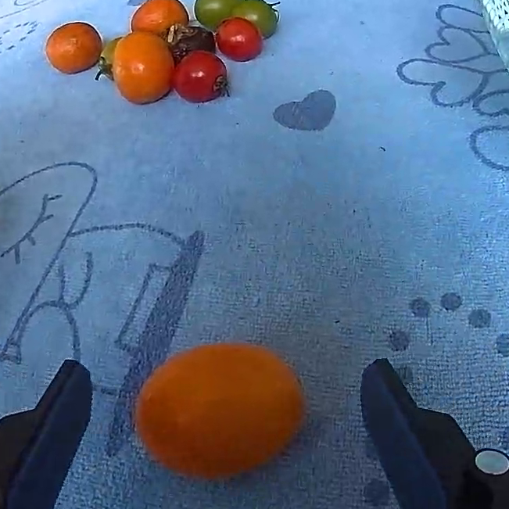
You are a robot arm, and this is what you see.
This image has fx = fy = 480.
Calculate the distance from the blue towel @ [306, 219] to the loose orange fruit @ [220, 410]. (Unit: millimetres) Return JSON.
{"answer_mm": 94}
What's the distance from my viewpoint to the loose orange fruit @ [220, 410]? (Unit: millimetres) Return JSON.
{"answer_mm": 112}
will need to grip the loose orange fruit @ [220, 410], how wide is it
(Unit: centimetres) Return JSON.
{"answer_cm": 5}
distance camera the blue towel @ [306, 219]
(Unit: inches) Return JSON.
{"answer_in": 7}
